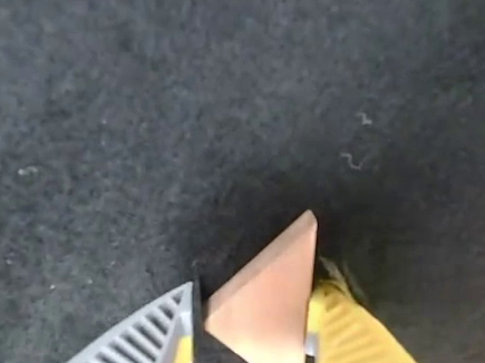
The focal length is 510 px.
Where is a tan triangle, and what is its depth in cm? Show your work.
Position in the image: (267, 302)
Opposite edges: (210, 297), (307, 305)
Span in pixels = sqrt((307 - 210)**2 + (305 - 297)**2) = 97 px
True span ~ 2.1 cm
Distance = focal length * true span / span in pixels = 510 * 2.1 / 97 = 11.0 cm
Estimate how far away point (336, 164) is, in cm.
10.2
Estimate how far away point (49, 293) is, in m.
0.11
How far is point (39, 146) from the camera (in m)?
0.09
